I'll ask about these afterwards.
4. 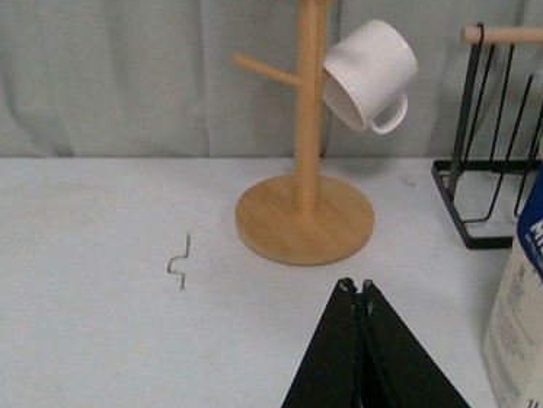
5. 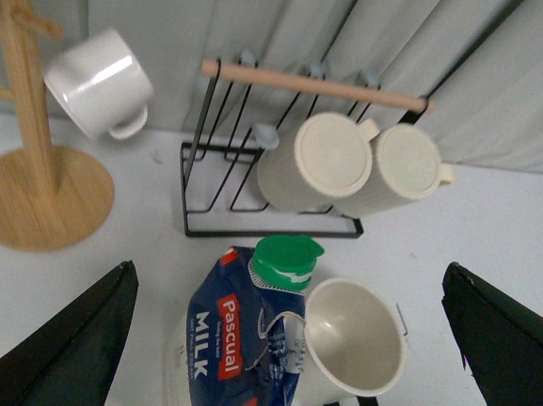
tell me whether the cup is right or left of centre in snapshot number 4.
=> Right
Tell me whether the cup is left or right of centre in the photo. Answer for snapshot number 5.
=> Left
